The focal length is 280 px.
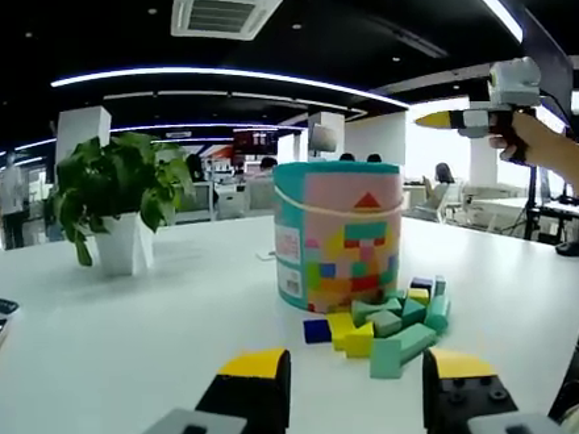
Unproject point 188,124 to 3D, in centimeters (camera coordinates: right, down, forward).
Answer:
(-253.1, -222.0, 620.2)

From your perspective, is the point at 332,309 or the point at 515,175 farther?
the point at 515,175

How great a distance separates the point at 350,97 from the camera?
5.836 meters

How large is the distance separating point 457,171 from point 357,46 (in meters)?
2.961

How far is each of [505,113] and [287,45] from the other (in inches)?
156.85

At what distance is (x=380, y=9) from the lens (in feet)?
7.866

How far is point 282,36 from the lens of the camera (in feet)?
10.446

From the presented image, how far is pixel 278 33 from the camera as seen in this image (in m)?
3.105

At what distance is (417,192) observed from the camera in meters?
4.246

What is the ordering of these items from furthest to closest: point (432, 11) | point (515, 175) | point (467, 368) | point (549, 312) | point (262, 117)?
1. point (262, 117)
2. point (515, 175)
3. point (432, 11)
4. point (549, 312)
5. point (467, 368)

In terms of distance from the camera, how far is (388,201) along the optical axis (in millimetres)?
342

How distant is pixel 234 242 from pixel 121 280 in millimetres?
360

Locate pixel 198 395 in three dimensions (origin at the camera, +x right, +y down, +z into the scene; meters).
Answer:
(-0.095, 0.159, 0.209)

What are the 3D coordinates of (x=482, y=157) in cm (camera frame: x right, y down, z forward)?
(337.1, -114.4, 401.0)

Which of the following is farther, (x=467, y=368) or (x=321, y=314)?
(x=321, y=314)

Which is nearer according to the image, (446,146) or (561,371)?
(561,371)

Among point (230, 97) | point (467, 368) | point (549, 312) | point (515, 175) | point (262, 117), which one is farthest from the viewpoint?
point (262, 117)

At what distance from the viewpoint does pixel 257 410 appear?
0.221 feet

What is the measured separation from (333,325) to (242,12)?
8.970ft

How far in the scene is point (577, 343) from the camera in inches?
6.43

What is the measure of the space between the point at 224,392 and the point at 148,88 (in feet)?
18.621

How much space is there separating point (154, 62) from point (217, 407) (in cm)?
450.0

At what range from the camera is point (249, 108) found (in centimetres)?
626.6
